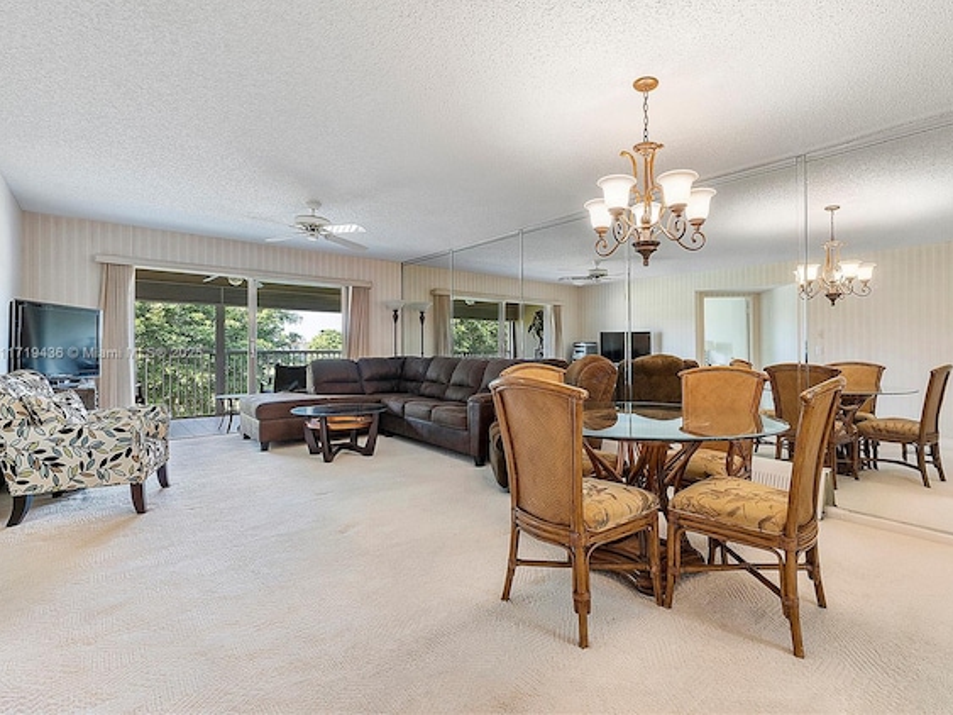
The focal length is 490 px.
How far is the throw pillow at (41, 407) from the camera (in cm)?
289.6
